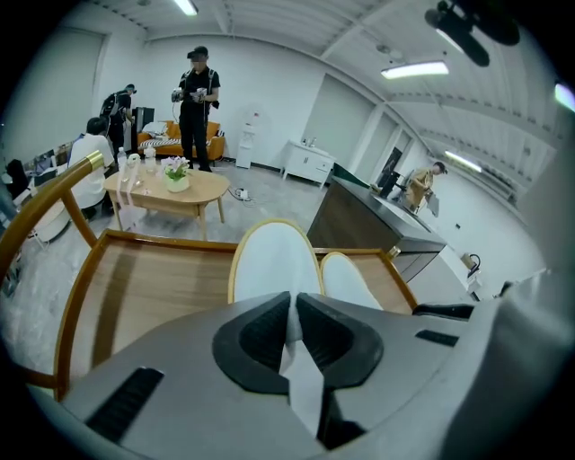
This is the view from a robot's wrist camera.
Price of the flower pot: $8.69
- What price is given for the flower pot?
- $8.69
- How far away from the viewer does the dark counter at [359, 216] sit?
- ~49.7 centimeters
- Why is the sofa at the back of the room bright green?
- The sofa at the back is orange, not green.
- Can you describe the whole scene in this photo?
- A fisheye view shows a bright room with white walls, a grey floor and long ceiling lights. A few people are standing or sitting around the room, with a low table, an orange sofa and a counter among the furniture. In the foreground, a dark gripper is near a pair of white, flat objects with tan edges on a wooden tray-like surface.
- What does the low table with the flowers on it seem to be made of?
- It seems to be made of wood.
